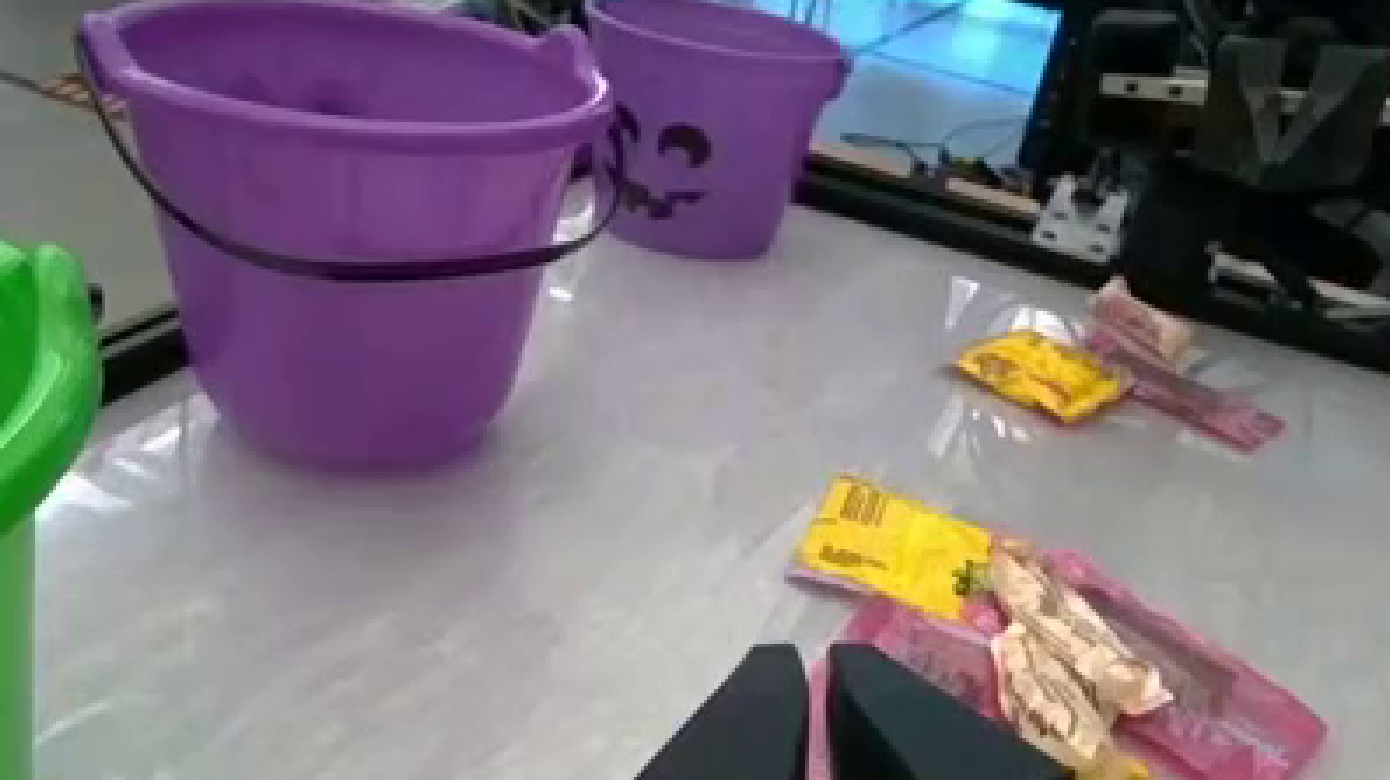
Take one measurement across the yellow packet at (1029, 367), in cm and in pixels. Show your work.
Actual size ≈ 7.0 cm
Edge pixels: (978, 345), (1106, 400)
Size in the image = sqrt((1106 - 978)^2 + (400 - 345)^2) = 139 px
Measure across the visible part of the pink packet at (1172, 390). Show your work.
Actual size ≈ 10.7 cm
Edge pixels: (1085, 343), (1264, 439)
Size in the image = sqrt((1264 - 1085)^2 + (439 - 343)^2) = 203 px
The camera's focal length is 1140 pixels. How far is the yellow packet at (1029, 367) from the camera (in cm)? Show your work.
Distance = focal length * actual size / size in the image = 1140 * 7.0 / 139 = 57.4 cm
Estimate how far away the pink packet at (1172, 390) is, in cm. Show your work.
Distance = focal length * actual size / size in the image = 1140 * 10.7 / 203 = 60.1 cm
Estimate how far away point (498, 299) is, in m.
0.383
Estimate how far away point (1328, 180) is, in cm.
50.2
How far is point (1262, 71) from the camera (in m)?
0.493
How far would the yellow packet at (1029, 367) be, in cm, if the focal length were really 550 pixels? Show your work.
Distance = focal length * actual size / size in the image = 550 * 7.0 / 139 = 27.7 cm
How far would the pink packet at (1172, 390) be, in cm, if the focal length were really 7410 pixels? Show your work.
Distance = focal length * actual size / size in the image = 7410 * 10.7 / 203 = 390.6 cm
